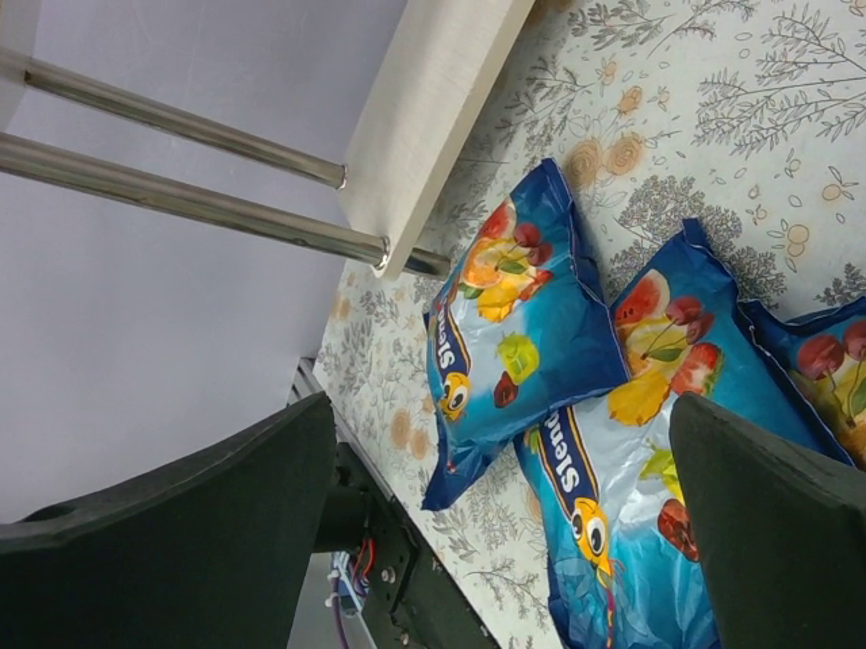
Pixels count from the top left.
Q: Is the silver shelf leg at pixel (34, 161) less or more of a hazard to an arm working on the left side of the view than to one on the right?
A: More.
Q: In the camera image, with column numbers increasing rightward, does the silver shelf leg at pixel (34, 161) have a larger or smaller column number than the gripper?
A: Smaller.
